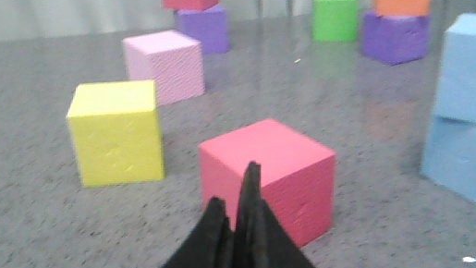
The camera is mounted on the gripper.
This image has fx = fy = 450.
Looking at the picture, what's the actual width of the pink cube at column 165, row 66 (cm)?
8.6

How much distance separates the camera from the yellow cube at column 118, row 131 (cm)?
32.6

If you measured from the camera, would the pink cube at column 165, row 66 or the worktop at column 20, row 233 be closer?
worktop

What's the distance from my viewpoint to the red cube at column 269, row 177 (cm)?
24.6

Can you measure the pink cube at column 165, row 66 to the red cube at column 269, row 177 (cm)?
25.0

